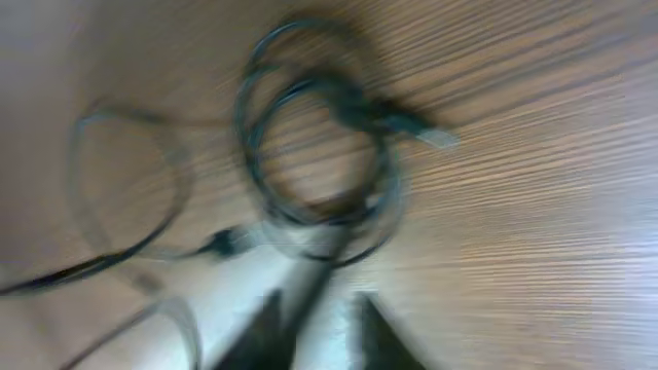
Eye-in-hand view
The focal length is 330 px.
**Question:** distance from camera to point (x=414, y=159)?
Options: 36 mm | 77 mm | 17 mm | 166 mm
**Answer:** 166 mm

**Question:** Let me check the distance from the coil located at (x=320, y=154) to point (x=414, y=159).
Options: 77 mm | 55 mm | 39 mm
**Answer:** 55 mm

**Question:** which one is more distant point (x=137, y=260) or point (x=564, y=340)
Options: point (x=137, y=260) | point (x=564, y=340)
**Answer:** point (x=137, y=260)

